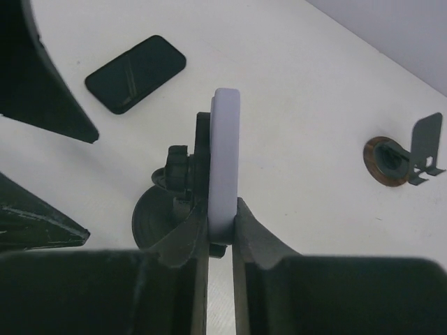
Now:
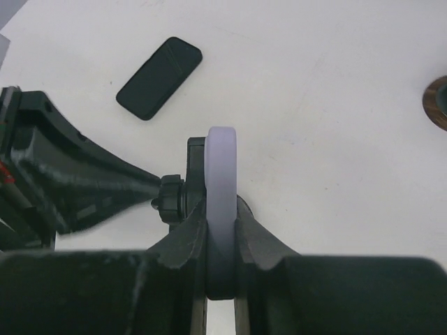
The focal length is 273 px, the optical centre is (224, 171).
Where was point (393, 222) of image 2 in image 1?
[335, 250]
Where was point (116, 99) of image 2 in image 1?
[85, 83]
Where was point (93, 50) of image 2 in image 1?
[60, 20]
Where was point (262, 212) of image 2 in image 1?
hidden
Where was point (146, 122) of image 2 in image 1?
[117, 116]
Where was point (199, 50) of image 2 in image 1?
[184, 57]
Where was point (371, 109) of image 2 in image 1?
[326, 151]
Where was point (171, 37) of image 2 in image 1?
[156, 35]
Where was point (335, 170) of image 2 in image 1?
[295, 199]
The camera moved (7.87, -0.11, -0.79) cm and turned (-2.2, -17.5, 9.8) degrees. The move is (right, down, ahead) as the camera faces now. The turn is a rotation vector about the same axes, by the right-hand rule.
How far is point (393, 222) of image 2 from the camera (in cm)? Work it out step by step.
In image 1: (335, 250)
Lens distortion: small
Without the rotation = (335, 250) rotated by (2.2, 17.5, -9.8) degrees = (462, 222)
Disparity in x = 462 - 393 = 69 px
Pixels from centre = 462 - 224 = 238 px
Depth = (focal length · move right - pixels from centre · move ahead) / disparity = (273 · 7.87 - 238 · (-0.79)) / 69 = (2148.51 - (-188.02)) / 69 = 2336.53 / 69 = 33.9 cm
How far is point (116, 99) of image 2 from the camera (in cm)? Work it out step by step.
In image 1: (85, 83)
Lens distortion: small
Without the rotation = (85, 83) rotated by (2.2, 17.5, -9.8) degrees = (165, 97)
Disparity in x = 165 - 116 = 49 px
Pixels from centre = 165 - 224 = -59 px
Depth = (focal length · move right - pixels from centre · move ahead) / disparity = (273 · 7.87 - (-59) · (-0.79)) / 49 = (2148.51 - 46.61) / 49 = 2101.9 / 49 = 42.9 cm
